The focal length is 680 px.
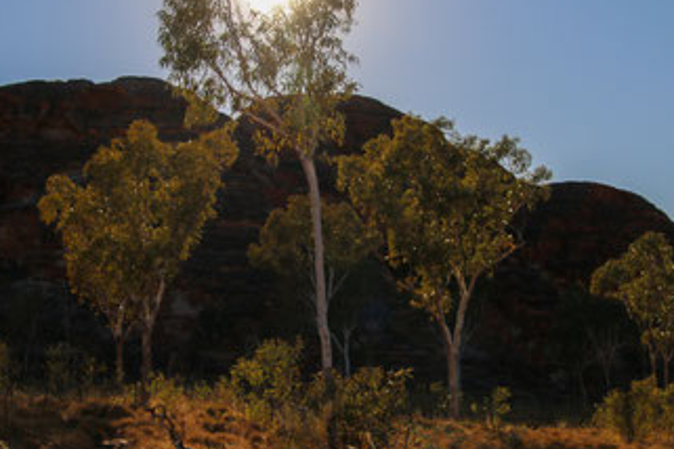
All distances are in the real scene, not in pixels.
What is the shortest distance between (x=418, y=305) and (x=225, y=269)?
46411 millimetres

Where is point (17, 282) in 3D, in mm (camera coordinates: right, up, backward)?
(-31816, -5715, -68464)

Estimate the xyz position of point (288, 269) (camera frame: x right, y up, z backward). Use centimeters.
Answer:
(-320, -299, -4534)

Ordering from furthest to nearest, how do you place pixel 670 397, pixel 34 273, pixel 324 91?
pixel 34 273 → pixel 670 397 → pixel 324 91

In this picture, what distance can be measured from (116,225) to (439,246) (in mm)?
11046

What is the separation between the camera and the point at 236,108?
17.4m

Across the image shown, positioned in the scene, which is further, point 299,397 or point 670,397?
point 670,397

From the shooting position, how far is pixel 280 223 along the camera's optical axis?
45.0 m

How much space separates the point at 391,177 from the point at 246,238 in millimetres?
51240

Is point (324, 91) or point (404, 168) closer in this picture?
point (324, 91)

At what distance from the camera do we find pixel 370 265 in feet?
187

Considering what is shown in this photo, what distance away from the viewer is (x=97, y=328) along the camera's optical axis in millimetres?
65882

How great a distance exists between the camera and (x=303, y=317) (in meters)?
52.1

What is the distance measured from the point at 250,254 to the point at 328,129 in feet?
98.1

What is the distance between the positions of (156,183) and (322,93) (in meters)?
9.19

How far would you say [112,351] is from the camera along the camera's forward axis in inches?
2554

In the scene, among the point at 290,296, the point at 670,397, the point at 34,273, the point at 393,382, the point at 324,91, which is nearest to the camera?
the point at 393,382

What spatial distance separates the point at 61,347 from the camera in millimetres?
28818

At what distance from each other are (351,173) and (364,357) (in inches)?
1421

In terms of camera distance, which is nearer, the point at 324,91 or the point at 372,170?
the point at 324,91

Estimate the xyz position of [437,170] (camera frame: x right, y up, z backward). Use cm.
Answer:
(360, 192, -2391)

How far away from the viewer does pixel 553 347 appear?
5584 cm

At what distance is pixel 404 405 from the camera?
36.8 ft
